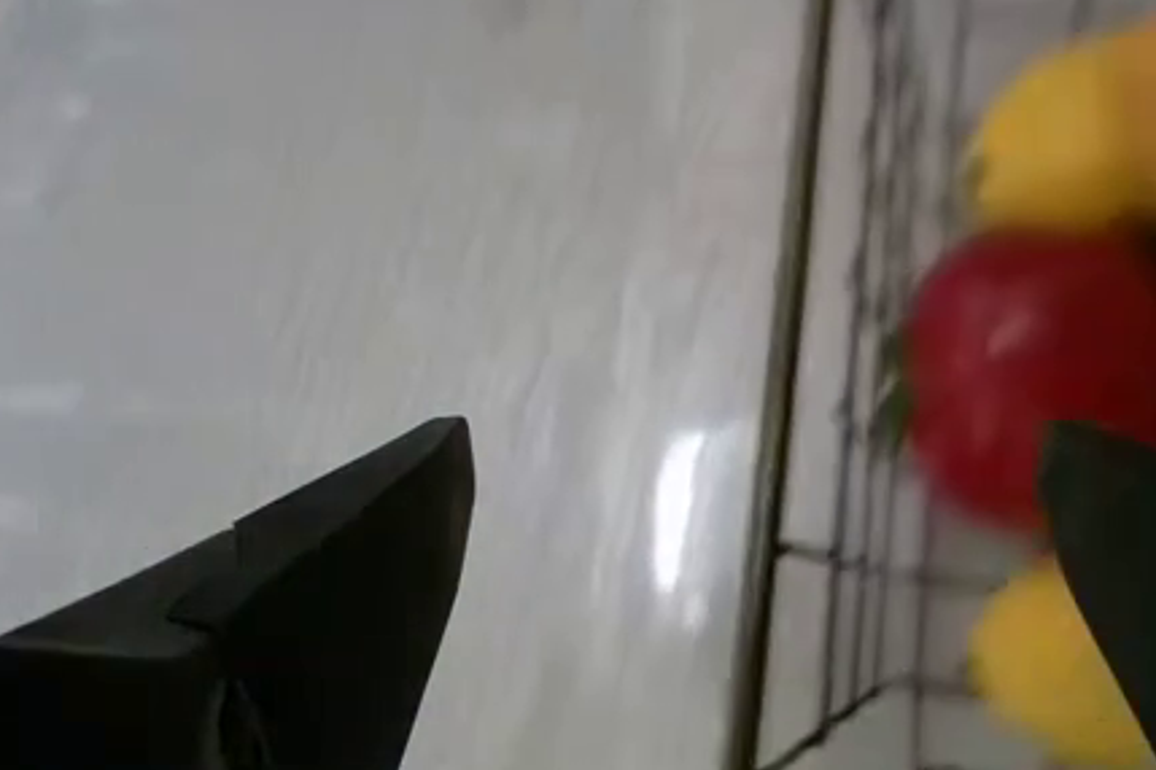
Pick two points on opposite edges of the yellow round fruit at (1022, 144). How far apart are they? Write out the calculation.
Actual span ≈ 3.0 cm
Edges: (969, 153), (1113, 131)
Span in pixels = sqrt((1113 - 969)^2 + (153 - 131)^2) = 146 px
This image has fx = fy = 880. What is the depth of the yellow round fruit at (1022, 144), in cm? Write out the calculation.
Depth = focal length * actual span / span in pixels = 880 * 3.0 / 146 = 18.1 cm
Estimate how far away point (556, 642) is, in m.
0.238
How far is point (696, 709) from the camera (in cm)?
22.5
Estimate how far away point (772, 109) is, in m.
0.264
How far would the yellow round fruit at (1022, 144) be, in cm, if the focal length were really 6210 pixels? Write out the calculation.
Depth = focal length * actual span / span in pixels = 6210 * 3.0 / 146 = 127.6 cm
